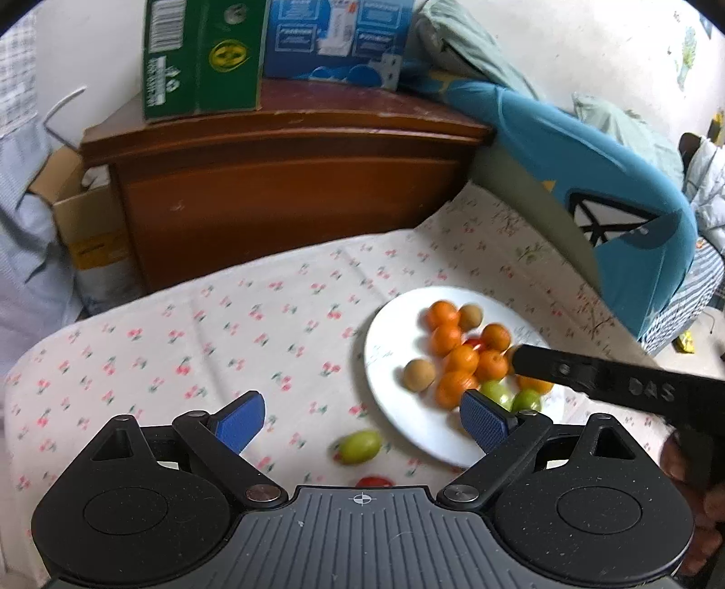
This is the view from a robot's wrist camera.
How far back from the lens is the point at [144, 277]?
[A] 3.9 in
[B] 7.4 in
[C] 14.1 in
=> C
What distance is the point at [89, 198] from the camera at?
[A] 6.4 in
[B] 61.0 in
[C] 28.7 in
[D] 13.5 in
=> D
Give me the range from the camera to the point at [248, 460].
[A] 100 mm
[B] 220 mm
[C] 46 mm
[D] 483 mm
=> B
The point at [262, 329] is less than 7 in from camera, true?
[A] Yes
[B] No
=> B
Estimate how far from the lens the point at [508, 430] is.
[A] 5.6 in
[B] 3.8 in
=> B
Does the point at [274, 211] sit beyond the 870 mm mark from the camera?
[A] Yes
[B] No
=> B
